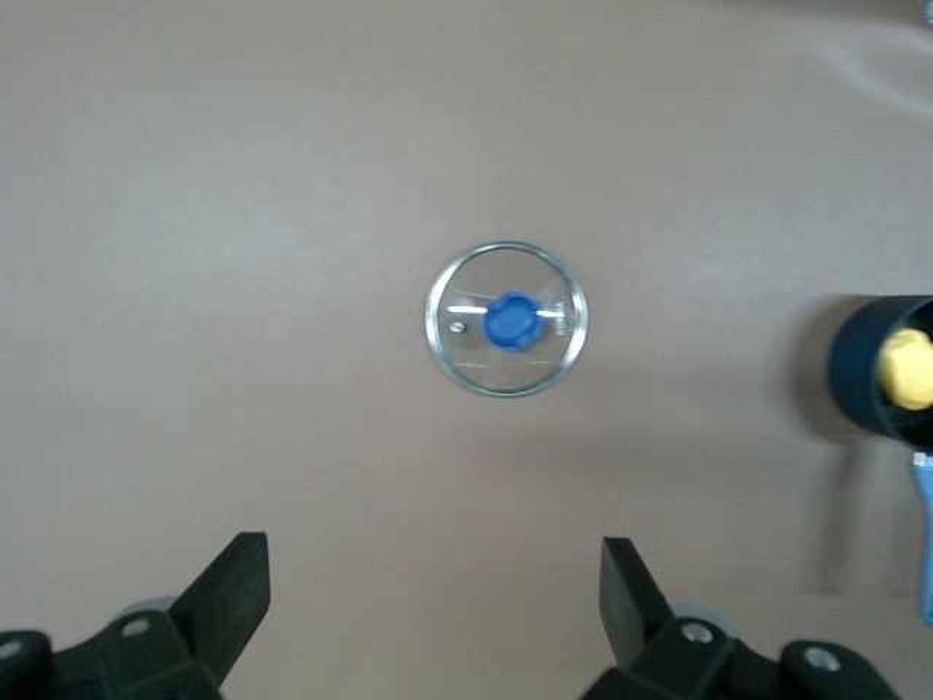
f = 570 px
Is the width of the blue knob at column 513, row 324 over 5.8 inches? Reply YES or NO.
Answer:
NO
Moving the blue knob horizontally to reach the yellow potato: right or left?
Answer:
Right
